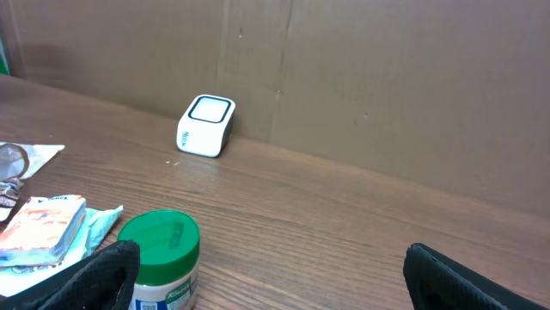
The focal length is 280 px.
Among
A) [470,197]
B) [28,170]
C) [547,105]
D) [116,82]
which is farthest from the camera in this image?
[116,82]

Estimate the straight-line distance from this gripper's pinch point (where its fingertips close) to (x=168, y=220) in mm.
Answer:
184

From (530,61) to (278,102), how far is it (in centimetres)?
45.8

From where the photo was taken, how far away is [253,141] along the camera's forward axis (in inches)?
25.87

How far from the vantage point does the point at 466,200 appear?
0.566 metres

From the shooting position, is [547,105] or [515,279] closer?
[515,279]

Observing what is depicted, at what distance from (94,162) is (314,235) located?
0.378 meters

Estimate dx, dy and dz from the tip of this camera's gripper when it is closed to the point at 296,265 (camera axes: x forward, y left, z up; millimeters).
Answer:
(241, -28, -100)

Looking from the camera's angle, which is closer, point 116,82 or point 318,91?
point 318,91

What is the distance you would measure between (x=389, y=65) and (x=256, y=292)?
18.49 inches

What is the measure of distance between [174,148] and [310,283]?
376 mm

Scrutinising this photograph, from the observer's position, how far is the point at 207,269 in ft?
1.016

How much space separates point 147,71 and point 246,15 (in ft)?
0.964

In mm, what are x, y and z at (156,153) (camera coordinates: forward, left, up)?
(528, 220, 0)

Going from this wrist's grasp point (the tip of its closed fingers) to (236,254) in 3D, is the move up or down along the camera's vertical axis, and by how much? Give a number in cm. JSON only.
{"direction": "down", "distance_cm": 8.7}

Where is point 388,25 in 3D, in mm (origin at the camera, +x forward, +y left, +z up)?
(515, -215, 239)

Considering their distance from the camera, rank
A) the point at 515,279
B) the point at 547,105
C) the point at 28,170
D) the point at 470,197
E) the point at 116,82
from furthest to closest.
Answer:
1. the point at 116,82
2. the point at 470,197
3. the point at 547,105
4. the point at 28,170
5. the point at 515,279

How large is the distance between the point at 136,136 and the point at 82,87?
13.40 inches

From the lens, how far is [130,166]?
1.550ft

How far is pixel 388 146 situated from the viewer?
59.4 centimetres

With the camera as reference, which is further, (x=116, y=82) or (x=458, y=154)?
(x=116, y=82)

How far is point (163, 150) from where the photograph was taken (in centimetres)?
54.3

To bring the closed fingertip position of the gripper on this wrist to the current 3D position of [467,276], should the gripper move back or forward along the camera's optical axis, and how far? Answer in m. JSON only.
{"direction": "back", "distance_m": 0.027}

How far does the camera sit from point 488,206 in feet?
1.834

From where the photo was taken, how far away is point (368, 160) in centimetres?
61.7

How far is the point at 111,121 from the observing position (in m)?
0.625

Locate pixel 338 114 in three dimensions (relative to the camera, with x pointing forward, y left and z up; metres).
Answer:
(0.600, -0.141, 0.083)
